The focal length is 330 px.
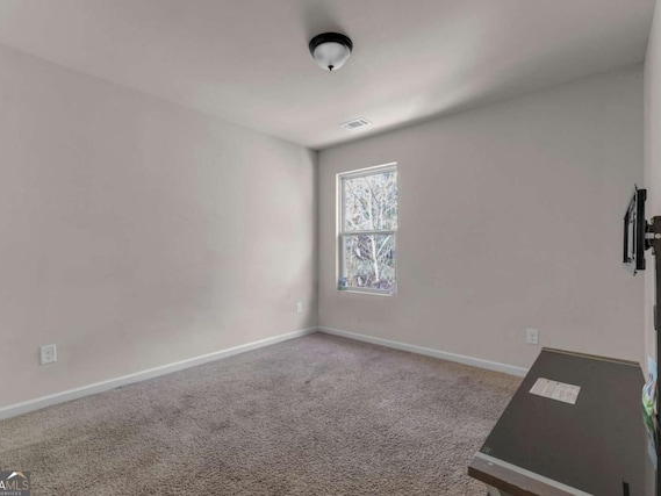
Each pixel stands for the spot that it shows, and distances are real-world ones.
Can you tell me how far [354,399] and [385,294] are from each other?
158 cm

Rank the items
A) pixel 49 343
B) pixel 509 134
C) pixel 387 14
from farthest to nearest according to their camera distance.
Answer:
pixel 509 134
pixel 49 343
pixel 387 14

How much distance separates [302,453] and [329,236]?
114 inches

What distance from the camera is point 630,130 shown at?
2453mm

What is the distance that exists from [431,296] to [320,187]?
207 cm

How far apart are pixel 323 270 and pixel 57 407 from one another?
2.94 meters

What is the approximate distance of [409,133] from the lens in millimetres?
3641

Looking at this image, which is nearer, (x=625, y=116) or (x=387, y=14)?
(x=387, y=14)

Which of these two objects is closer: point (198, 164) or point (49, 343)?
point (49, 343)

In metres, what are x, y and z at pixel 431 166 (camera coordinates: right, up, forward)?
(1.04, 0.84, 3.46)

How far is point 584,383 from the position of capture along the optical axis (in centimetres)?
123

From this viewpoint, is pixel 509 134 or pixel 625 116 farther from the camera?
pixel 509 134

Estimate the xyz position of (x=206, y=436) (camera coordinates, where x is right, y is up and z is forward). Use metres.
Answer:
(-0.75, -1.14, 2.02)

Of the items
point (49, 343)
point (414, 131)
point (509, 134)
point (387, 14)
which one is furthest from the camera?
point (414, 131)

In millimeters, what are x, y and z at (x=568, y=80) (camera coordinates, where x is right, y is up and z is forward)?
(1885, 1324, 2666)

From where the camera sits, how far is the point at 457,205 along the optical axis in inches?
130

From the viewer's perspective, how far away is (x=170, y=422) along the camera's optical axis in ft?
7.15

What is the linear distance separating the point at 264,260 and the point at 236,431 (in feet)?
6.79

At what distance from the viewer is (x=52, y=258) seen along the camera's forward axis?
2.41 m

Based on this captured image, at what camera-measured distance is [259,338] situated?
12.5ft

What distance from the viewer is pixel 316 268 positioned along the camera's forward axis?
4.54 meters

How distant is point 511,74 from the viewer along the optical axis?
257 cm

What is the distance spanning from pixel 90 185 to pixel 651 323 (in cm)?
394
